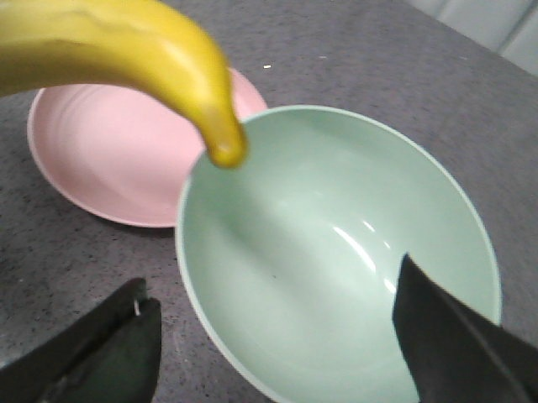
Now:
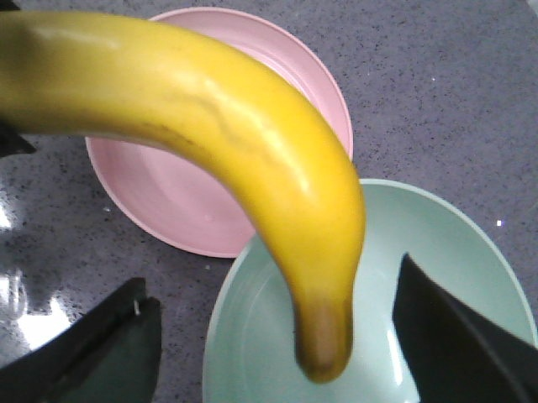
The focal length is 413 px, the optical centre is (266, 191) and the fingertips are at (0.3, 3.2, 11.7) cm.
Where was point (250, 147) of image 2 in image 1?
[120, 29]
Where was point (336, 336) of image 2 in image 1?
[227, 125]
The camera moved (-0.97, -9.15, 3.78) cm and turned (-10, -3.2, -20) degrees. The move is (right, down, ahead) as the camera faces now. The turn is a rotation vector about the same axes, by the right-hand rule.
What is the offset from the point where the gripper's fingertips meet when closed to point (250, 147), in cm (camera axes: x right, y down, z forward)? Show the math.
In image 1: (120, 29)
Lens distortion: small
Without the rotation = (120, 29) rotated by (10, 3.2, 20) degrees = (214, -98)
Shift in y = -98 - 147 = -245 px
Pixels from centre = -98 - 191 = -289 px
Depth = (focal length * move down - pixels from centre * move ahead) / shift = (413 * (-9.15) - (-289) * 3.78) / (-245) = (-3778.95 - (-1092.42)) / (-245) = -2686.53 / (-245) = 11.0 cm
Right of the camera = (x - centre x) * depth / focal length = (250 - 266) * 11.0 / 413 = -0.4 cm
Down from the camera = (y - centre y) * depth / focal length = (147 - 191) * 11.0 / 413 = -1.2 cm
From the fingertips = (right, down, depth) - fingertips = (-0.4, -1.2, 11.0) - (0.3, 3.2, 11.7) = (-0.7, -4.4, -0.7) cm
Is that point where the fingertips would close? no
